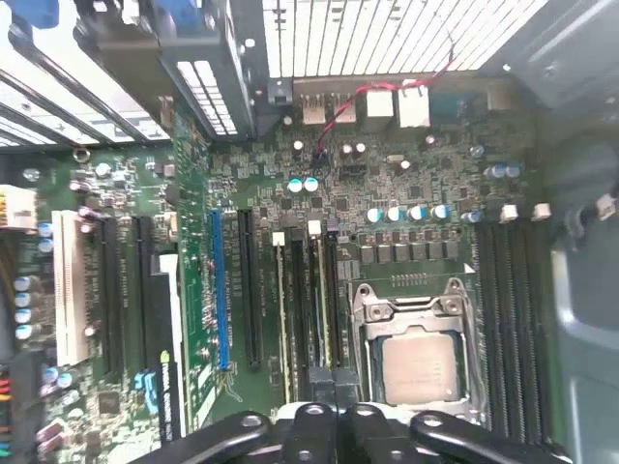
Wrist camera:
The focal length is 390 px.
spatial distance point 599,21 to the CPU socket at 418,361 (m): 0.181
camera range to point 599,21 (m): 0.144
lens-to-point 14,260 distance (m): 0.220
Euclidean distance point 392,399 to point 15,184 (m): 0.256
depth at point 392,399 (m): 0.224
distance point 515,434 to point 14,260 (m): 0.314
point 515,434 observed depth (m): 0.229
